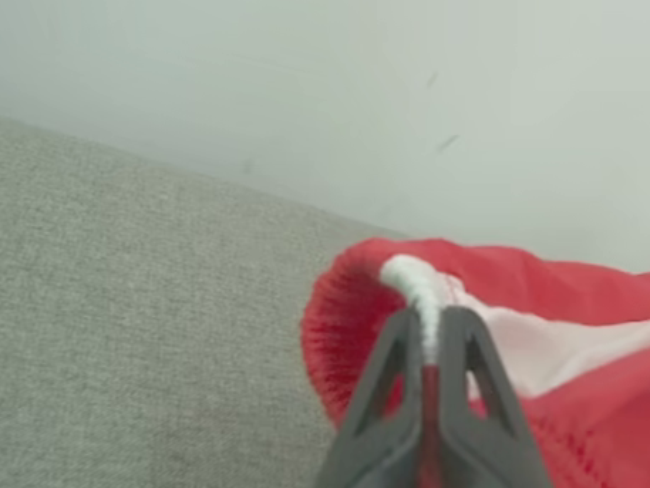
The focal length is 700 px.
depth from camera for the surface at (352, 41)
[cm] Round it. Digits only. Answer: 42
Camera-to-surface at (40, 73) range? [cm] Round it. Digits only. Answer: 42
does the surface at (349, 83) sit further than 95 cm away from the lens
True or false? Answer: False.
